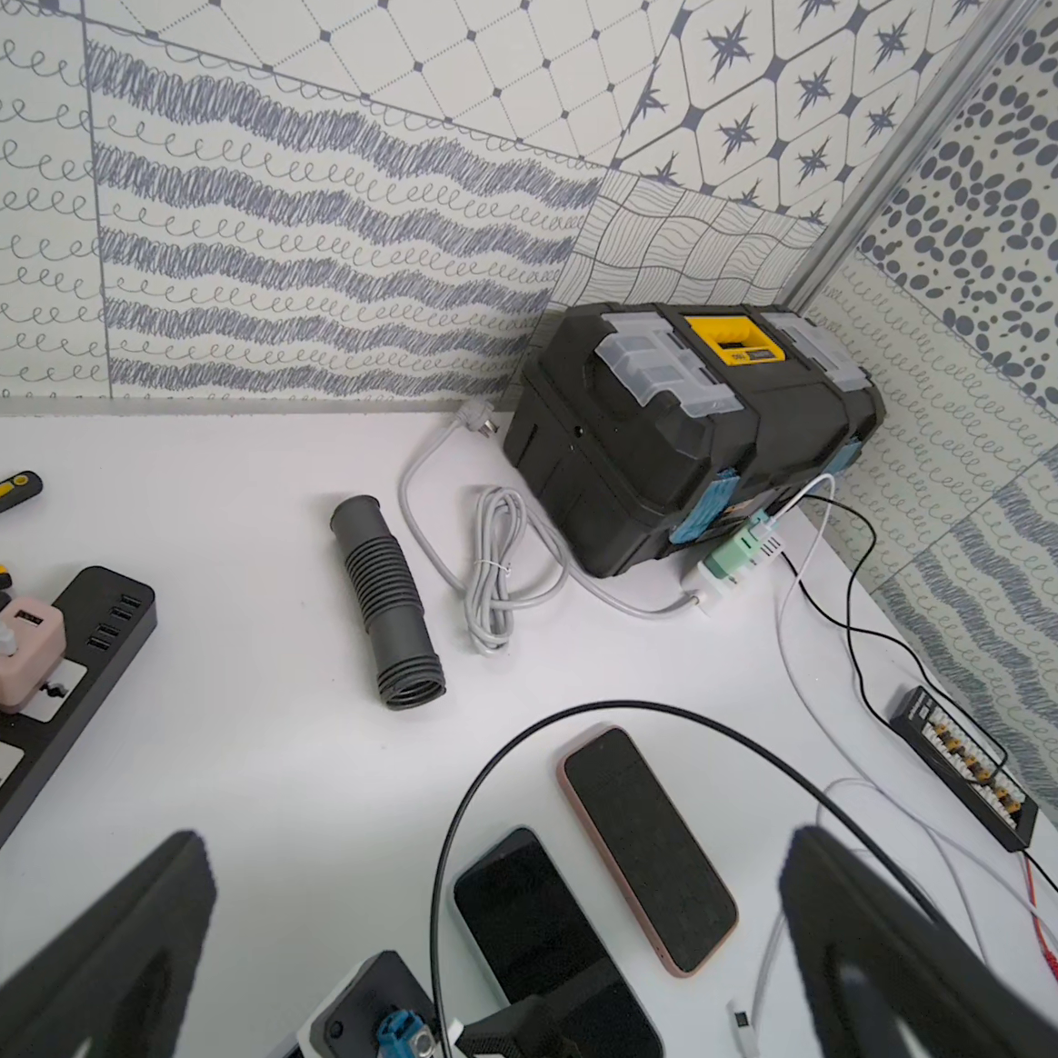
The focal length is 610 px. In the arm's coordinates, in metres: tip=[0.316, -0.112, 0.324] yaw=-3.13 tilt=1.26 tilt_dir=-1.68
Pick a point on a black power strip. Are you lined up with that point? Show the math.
Black power strip: at (82, 643)
Where the gripper would land if it went straight down: (335, 1015)
Gap right in the picture ≈ -0.163 m
Gap up in the picture ≈ 0.177 m
Picture right, in the arm's axes = (cos(yaw), sin(yaw)) = (cos(-3.13), sin(-3.13)) = (-1.000, -0.012)
Picture up, in the arm's axes = (-sin(yaw), cos(yaw)) = (0.012, -1.000)
Move = gap right × picture right + gap up × picture up = -0.163 × (-1.000, -0.012) + 0.177 × (0.012, -1.000) = (0.165, -0.175) m
Target = tip + move = (0.316, -0.112) + (0.165, -0.175) = (0.481, -0.287) m
Distance to move = √(0.165² + (-0.175)²) = 0.241 m
Lined up (within 0.02 m)? 0.241 ≥ 0.02, so no
